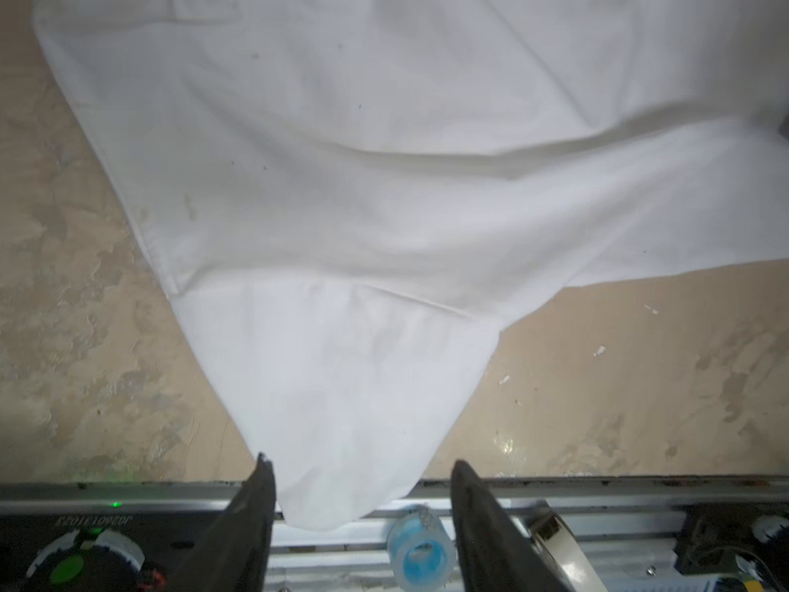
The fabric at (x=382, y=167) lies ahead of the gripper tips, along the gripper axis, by 15 centimetres.
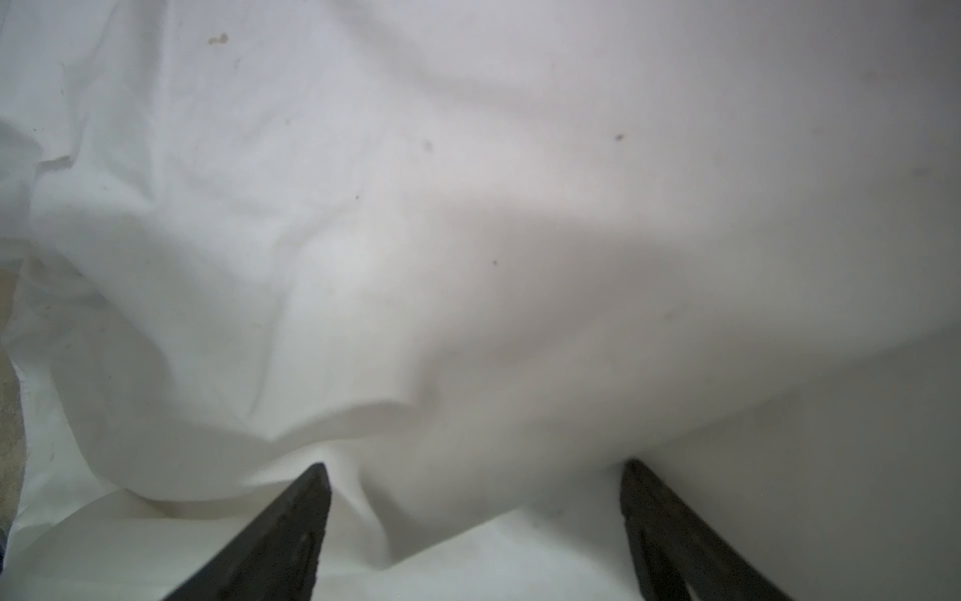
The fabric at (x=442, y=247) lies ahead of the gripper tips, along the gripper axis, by 5 centimetres.
